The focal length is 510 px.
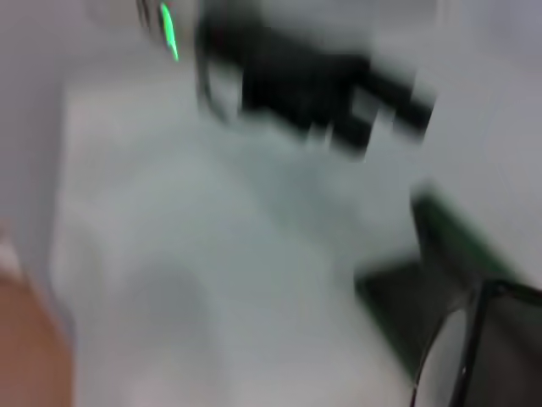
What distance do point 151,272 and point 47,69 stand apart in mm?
347

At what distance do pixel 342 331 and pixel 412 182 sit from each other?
16.6 centimetres

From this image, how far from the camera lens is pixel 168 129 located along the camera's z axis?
0.557 metres

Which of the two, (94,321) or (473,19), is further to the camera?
(473,19)

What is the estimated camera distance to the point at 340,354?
35.8 centimetres

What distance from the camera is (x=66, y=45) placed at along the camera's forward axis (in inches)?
25.28

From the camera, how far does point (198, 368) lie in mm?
362

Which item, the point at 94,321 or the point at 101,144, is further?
the point at 101,144

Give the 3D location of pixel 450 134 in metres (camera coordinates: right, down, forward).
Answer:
(0.172, -0.070, 0.511)

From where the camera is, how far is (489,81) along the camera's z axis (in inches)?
22.57

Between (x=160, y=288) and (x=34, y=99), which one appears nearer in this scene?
(x=160, y=288)

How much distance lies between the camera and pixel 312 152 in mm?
506

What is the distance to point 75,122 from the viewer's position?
0.572 m

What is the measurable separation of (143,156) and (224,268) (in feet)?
0.581

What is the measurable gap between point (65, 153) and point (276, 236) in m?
0.257

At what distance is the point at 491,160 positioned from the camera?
0.484 m

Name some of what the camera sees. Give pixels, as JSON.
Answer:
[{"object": "case", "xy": [406, 288]}]

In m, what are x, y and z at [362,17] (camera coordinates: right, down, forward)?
(0.115, -0.253, 0.697)
